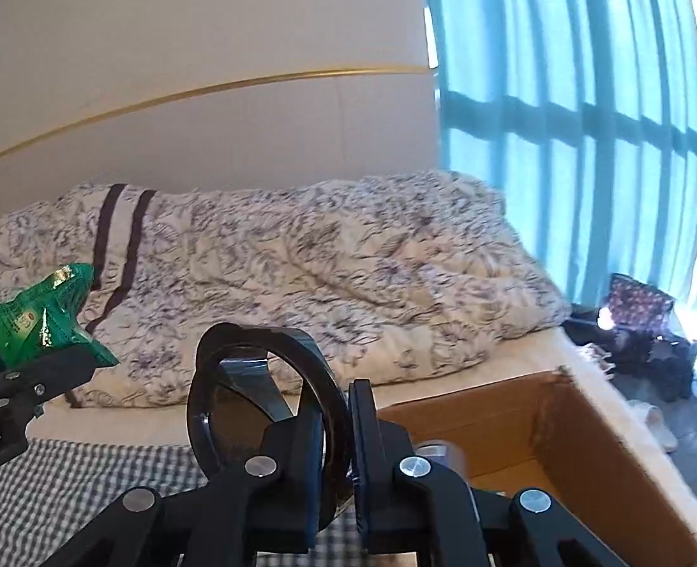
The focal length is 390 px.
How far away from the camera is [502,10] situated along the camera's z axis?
1.120 meters

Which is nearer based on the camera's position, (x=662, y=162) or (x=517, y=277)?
(x=517, y=277)

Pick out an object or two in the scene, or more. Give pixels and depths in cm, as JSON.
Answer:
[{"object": "rumpled floral duvet", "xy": [304, 279], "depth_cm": 82.3}, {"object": "black tape roll", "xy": [265, 402], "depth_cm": 12.2}, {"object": "open cardboard box", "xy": [590, 445], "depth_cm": 31.3}]

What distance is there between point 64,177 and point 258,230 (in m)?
0.967

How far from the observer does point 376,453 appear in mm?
84

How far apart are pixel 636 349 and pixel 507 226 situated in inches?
43.95

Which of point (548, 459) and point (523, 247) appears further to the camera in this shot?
point (523, 247)

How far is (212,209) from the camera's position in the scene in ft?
3.298

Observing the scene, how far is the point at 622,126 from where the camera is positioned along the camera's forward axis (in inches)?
51.38

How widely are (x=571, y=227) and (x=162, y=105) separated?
1.635 meters

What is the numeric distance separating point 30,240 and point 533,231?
1736 mm

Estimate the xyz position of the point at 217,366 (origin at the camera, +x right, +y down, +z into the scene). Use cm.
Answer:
(-4.4, 2.8, 12.6)

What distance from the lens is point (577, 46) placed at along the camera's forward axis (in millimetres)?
1153

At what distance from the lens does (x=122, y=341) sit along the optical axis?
689 millimetres

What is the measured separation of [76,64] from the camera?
41.49 inches

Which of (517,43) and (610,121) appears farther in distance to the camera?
(610,121)

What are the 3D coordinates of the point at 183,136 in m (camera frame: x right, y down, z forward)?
(-0.553, -0.498, 1.186)

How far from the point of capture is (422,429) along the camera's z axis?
37.8 centimetres
